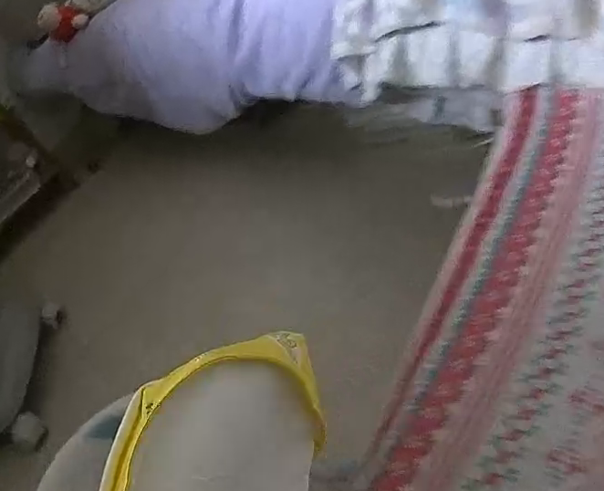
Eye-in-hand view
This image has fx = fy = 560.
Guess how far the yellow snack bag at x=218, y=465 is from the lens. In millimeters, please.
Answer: The yellow snack bag at x=218, y=465 sits about 120 mm away.
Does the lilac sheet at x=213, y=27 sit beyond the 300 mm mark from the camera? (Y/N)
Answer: Y
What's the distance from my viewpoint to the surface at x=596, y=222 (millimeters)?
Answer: It's about 276 mm away.
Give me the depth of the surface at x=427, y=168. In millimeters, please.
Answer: I'd estimate 895 mm.
